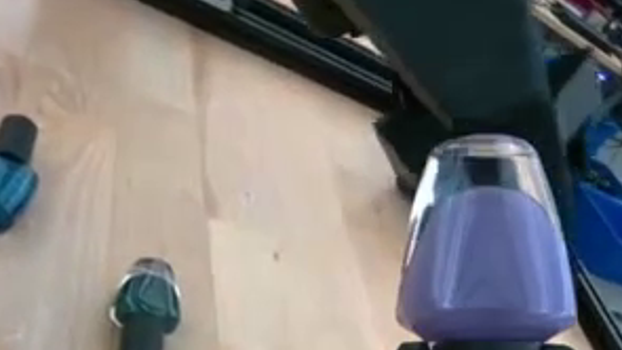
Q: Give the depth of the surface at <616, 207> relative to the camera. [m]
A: 3.043 m
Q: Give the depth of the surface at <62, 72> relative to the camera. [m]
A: 0.393 m
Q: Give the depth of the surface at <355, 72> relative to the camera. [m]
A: 0.577 m
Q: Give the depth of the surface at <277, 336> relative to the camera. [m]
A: 0.319 m
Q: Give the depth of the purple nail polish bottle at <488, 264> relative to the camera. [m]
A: 0.095 m
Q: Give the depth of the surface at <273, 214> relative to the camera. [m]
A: 0.393 m
